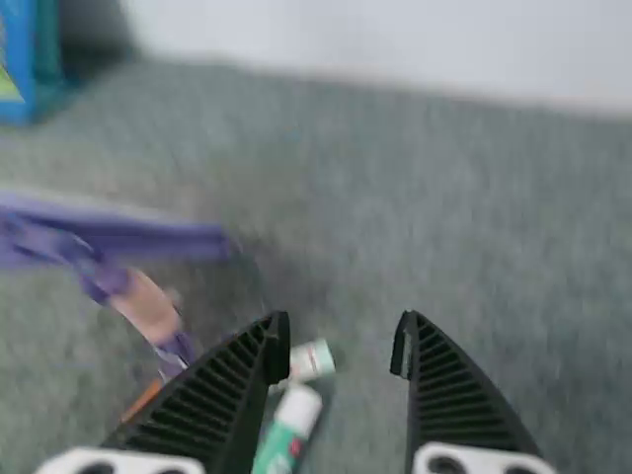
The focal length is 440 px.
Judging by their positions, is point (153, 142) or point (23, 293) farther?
point (153, 142)

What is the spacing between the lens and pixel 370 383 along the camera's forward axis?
0.843 feet

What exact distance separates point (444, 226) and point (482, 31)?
6.85 inches

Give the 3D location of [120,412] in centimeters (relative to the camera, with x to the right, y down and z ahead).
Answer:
(-11.8, 10.1, 25.9)

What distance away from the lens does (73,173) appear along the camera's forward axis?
385 mm

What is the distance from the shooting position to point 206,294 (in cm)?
30.1

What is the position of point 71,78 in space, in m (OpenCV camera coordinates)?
(-0.270, -0.169, 0.475)

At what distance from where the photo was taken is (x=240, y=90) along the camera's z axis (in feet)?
1.458

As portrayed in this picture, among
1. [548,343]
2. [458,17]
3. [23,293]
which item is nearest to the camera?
[548,343]

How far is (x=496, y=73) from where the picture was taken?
1.289 ft

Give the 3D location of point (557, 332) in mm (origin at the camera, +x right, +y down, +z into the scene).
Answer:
(139, 57, 267)

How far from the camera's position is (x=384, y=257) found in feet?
1.015

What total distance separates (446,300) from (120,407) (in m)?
0.206

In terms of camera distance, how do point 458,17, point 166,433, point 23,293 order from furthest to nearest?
point 458,17 → point 23,293 → point 166,433

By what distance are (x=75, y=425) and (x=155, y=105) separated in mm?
301

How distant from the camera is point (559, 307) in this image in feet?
0.910

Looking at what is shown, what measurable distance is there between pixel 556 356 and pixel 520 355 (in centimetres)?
2.0

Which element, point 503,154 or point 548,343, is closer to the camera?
point 548,343

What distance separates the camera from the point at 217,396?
0.305ft

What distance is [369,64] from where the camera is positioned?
16.81 inches

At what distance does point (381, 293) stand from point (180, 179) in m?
0.196

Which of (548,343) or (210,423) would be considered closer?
(210,423)

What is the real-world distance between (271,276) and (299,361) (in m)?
0.072
